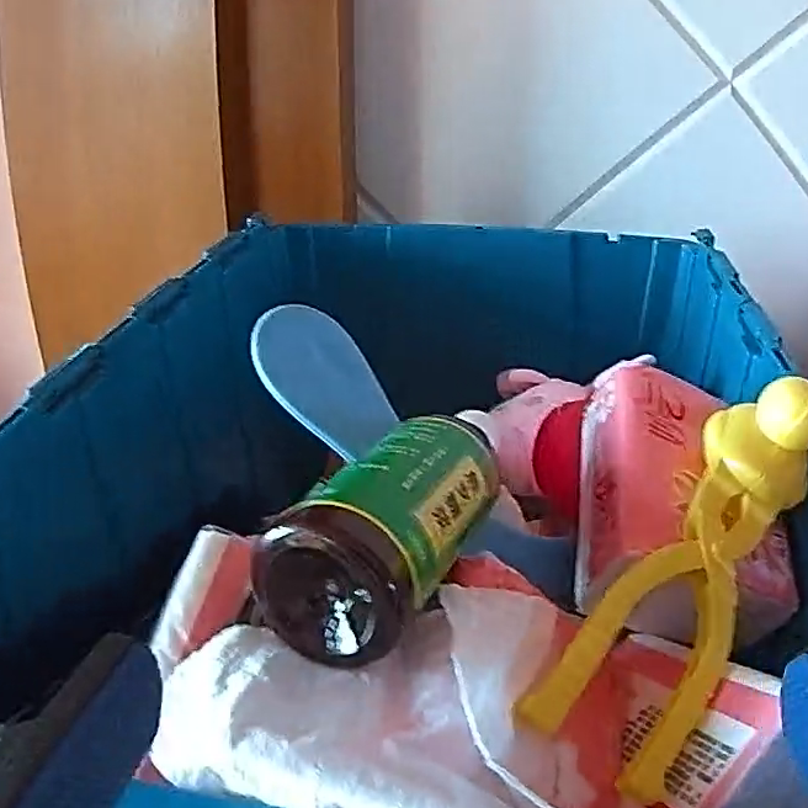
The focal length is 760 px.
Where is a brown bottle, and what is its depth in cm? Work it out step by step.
Position in the image: (360, 552)
Endpoints: (325, 481), (434, 590)
Size in the image = sqrt((434 - 325)**2 + (590 - 481)**2) = 154 px
True size ~ 4.6 cm
Distance from the camera = focal length * true size / size in the image = 760 * 4.6 / 154 = 22.7 cm
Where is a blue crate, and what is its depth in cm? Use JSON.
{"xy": [52, 536], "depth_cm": 33.3}
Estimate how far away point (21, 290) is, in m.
0.939
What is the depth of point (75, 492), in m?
0.355
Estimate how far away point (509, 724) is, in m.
0.204
